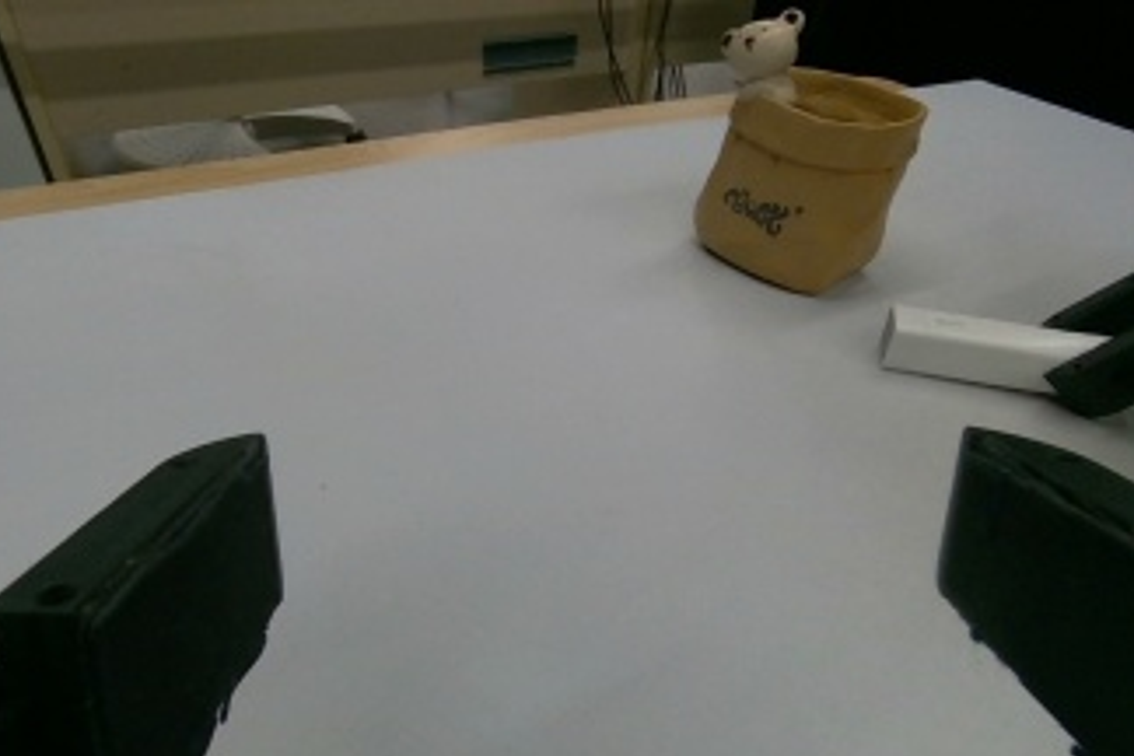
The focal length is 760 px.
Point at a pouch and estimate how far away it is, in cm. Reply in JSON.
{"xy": [806, 173], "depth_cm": 30.7}
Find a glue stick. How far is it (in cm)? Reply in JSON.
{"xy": [971, 344], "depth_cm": 28.3}
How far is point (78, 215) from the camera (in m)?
0.376
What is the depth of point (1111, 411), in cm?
27.1
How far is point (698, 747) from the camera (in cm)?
17.5
